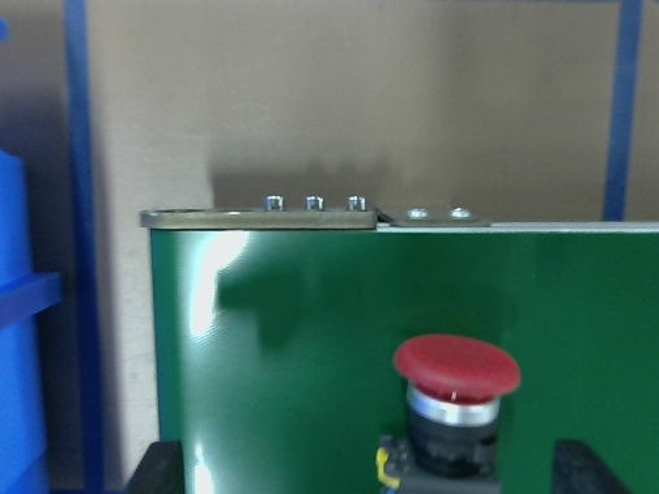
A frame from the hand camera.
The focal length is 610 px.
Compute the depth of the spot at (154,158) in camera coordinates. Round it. 27 centimeters
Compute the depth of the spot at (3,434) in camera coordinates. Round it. 25 centimeters
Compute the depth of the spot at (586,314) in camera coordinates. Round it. 21 centimeters
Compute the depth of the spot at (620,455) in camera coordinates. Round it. 22 centimeters
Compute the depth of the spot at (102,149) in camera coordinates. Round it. 27 centimeters
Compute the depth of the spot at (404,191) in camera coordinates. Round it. 27 centimeters
